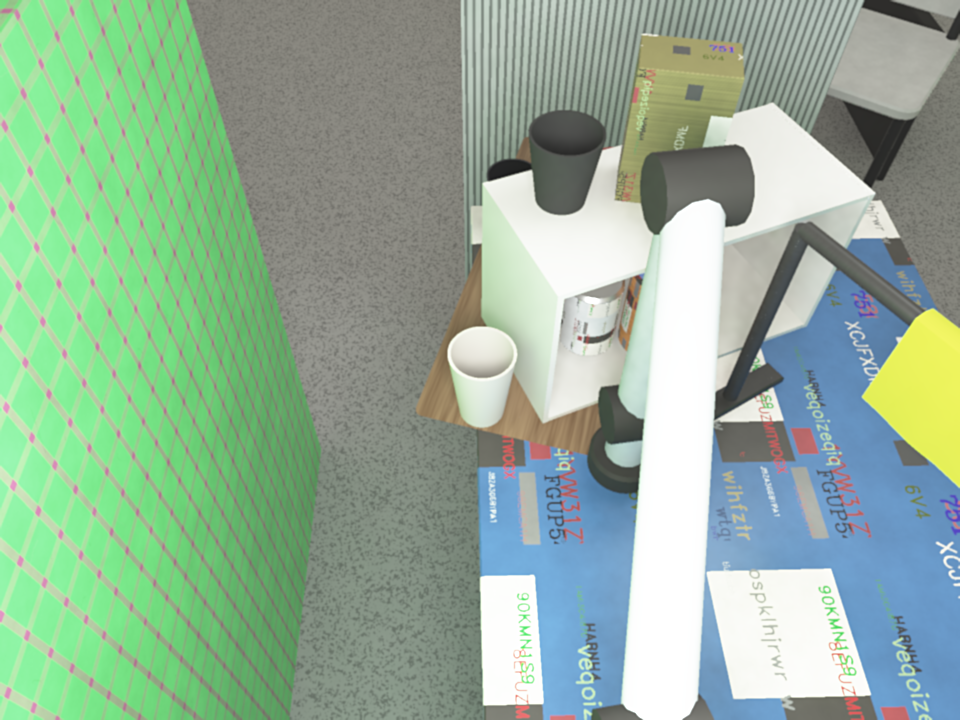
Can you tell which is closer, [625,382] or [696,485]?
[696,485]

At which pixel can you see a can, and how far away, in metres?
(591, 319), 0.956 metres

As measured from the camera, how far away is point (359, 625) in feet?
5.044

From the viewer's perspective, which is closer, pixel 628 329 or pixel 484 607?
pixel 484 607

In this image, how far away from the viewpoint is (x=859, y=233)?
1175 mm

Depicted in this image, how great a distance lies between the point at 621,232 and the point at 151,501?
0.580m

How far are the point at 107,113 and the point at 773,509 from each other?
2.682 ft

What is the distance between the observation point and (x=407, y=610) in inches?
61.27

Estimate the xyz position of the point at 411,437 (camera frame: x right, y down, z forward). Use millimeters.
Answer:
(-160, 181, 1808)

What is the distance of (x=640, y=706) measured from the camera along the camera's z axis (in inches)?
19.33

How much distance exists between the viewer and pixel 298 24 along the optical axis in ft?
9.646

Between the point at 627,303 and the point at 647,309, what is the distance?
278 mm

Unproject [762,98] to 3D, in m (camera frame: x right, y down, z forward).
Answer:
(0.520, -0.482, 1.426)

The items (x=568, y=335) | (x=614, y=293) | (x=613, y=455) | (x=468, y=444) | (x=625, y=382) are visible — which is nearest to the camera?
(x=625, y=382)

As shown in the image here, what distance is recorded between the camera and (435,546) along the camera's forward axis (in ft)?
5.383

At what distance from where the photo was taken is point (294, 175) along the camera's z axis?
7.846 feet

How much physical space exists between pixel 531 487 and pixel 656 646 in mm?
414

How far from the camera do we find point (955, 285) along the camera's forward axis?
2.115 meters
